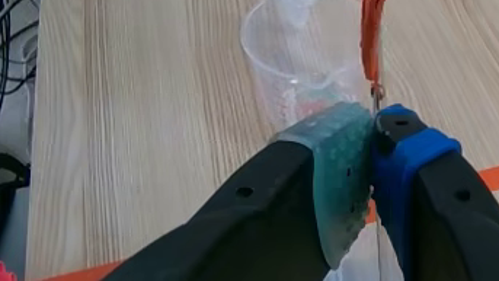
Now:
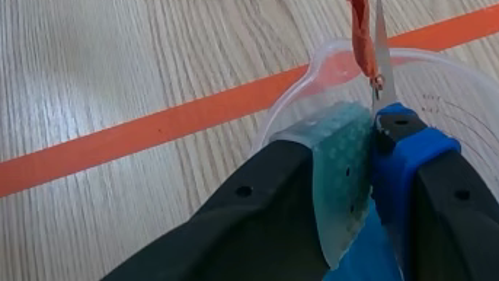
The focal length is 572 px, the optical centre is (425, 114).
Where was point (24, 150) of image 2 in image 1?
[113, 257]
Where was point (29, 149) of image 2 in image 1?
[117, 256]
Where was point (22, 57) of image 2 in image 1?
[113, 178]
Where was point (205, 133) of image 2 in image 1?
hidden
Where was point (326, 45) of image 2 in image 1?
hidden
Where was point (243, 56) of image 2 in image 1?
hidden
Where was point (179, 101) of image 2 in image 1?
hidden
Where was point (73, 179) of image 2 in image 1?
out of view
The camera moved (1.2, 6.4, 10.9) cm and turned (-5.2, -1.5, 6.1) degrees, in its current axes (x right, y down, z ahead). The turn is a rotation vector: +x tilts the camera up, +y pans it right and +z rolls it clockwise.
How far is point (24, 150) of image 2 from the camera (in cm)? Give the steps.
Match in image 1: (113, 257)
Lens distortion: too large to triangulate
Depth by eye ~ 28.3 cm
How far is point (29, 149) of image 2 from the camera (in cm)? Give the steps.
Match in image 1: (117, 256)
Lens distortion: too large to triangulate
Depth by eye ~ 28.3 cm
